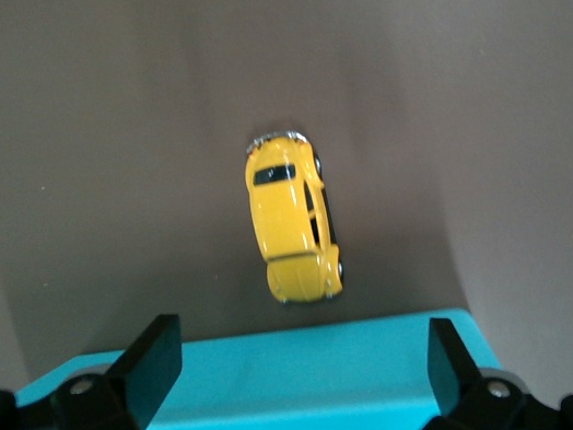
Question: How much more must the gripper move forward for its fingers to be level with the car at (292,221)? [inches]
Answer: Looks like 3.4 inches.

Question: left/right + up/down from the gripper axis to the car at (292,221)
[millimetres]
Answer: It's 14 millimetres left and 21 millimetres up in the gripper's frame.

